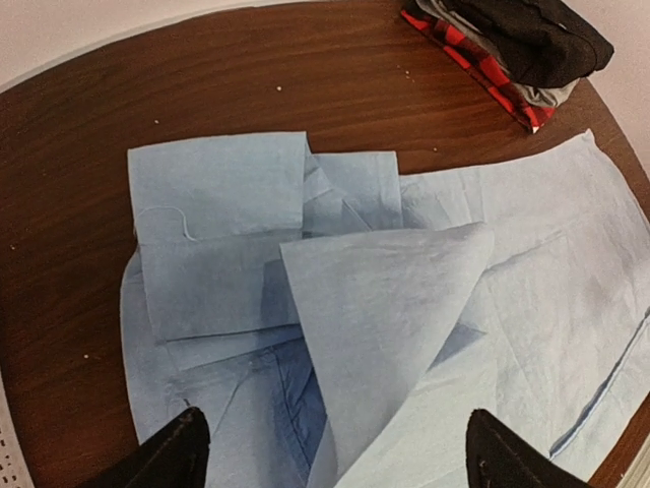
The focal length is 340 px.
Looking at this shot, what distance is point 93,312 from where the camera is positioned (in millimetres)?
193

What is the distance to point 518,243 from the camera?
291 mm

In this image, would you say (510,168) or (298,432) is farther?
(510,168)

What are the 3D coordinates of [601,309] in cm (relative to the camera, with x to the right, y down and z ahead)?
(30.4, 6.2, 30.3)

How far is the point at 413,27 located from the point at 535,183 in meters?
0.242

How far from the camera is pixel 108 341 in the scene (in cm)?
19.1

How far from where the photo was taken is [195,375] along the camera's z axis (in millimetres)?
195

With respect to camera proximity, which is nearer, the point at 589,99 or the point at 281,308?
the point at 281,308

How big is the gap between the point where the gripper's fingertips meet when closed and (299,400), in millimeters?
124

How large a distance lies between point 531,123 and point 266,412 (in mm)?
402

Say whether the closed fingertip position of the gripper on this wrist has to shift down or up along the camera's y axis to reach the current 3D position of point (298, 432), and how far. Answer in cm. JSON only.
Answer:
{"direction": "down", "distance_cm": 6.2}

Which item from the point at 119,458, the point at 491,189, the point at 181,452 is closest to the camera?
the point at 181,452

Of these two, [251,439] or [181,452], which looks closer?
[181,452]

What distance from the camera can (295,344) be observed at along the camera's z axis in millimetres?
216

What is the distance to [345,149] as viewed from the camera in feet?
0.906

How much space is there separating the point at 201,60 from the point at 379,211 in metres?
0.219

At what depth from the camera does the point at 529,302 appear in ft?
0.903

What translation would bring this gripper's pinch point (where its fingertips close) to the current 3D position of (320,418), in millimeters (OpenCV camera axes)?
(-10, 55, 116)

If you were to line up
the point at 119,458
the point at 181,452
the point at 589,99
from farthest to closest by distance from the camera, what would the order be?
the point at 589,99 → the point at 119,458 → the point at 181,452

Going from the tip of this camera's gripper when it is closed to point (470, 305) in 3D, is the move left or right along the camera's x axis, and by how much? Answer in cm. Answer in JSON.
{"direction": "right", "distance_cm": 10.9}

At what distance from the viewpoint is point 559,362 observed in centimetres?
26.6

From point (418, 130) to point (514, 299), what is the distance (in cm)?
17.8

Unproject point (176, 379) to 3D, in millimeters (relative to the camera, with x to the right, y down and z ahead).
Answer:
(-99, 78, 189)

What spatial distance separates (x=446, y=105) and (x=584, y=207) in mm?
209

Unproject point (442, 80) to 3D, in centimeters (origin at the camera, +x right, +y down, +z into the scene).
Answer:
(12.2, -19.4, 33.6)

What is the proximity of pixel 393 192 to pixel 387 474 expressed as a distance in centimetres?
20.0

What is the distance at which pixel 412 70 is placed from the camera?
329 mm
